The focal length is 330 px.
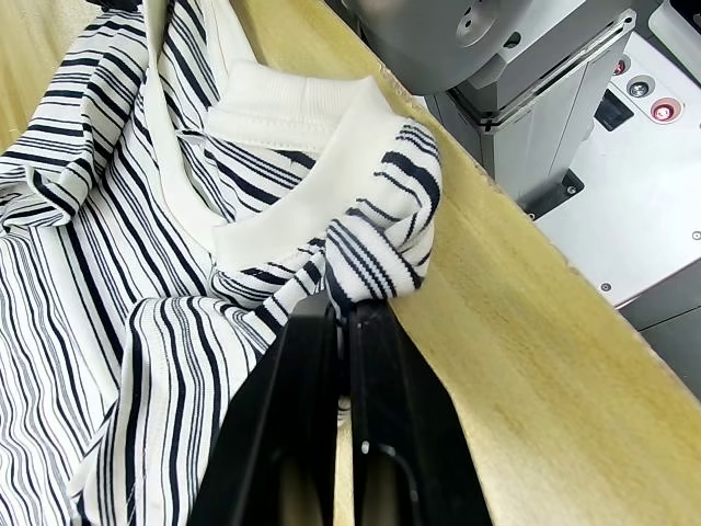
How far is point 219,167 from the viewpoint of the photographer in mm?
140

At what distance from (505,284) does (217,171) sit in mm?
122

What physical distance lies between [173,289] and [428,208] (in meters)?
0.114

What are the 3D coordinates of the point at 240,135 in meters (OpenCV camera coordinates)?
(-0.046, -0.060, 0.135)

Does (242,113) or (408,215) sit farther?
(242,113)

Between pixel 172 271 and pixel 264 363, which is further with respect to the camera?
pixel 172 271

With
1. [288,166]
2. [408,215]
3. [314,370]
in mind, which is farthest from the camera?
[288,166]

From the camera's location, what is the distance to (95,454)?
0.126 metres

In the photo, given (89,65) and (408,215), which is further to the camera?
(89,65)

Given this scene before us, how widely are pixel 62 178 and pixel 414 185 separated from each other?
7.36 inches

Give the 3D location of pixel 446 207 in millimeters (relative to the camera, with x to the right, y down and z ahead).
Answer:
(29, -23, 102)

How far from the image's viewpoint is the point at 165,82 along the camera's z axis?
6.37 inches

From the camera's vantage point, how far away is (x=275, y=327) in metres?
0.112

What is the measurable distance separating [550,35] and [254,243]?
0.245m

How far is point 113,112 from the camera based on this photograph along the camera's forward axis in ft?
0.578

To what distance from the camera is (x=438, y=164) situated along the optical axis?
0.322ft

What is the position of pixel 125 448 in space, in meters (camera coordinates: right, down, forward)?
(-0.084, 0.062, 0.123)

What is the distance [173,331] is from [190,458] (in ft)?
0.152

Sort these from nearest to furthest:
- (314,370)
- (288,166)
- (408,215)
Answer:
(314,370)
(408,215)
(288,166)

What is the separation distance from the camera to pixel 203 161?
149mm

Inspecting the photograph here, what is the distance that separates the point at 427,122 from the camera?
10.5cm

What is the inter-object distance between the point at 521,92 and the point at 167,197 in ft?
0.874

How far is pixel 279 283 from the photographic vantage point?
11.8 centimetres
